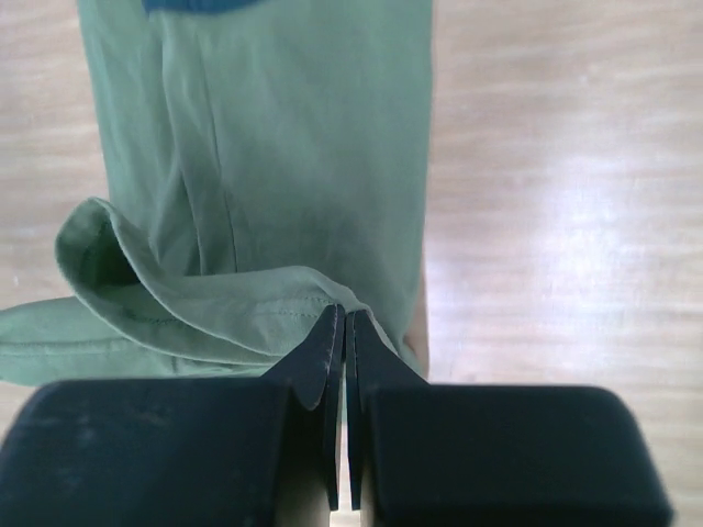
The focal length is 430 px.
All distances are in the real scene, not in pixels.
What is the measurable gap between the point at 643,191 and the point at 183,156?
0.261 m

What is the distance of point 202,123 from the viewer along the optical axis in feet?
0.842

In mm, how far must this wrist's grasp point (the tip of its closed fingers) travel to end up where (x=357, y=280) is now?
116

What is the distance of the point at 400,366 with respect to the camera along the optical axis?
0.092m

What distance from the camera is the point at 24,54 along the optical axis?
281 millimetres

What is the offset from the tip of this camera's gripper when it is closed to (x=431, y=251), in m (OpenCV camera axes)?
(0.050, -0.025, 0.109)

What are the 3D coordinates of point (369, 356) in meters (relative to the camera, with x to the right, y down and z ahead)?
(0.004, 0.021, 0.096)

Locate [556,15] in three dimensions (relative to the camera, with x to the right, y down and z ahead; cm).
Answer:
(10.1, -12.2, 21.1)

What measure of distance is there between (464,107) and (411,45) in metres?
0.043

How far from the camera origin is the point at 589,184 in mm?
229

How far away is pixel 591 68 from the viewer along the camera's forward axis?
214mm

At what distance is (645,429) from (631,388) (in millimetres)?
30

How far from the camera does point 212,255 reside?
10.86 inches

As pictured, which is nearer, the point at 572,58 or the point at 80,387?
the point at 80,387

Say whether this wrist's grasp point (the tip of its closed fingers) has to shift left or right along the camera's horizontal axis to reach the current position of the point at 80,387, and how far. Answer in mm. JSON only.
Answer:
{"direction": "left", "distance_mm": 19}

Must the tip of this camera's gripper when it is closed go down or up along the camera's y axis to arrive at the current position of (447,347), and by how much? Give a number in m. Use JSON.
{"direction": "down", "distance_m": 0.036}

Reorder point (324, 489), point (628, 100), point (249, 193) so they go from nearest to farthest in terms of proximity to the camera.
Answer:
point (324, 489), point (628, 100), point (249, 193)

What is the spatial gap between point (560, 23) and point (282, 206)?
6.94 inches

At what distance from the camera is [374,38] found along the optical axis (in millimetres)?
227

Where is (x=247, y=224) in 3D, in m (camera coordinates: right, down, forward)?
(-0.066, -0.024, 0.270)

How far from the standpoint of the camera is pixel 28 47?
0.915 feet

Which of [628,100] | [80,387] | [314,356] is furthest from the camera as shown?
[628,100]

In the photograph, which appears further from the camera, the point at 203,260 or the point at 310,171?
the point at 203,260

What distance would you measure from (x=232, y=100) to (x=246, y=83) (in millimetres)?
13

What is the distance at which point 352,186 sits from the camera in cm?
25.1

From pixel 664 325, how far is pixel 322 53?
244mm
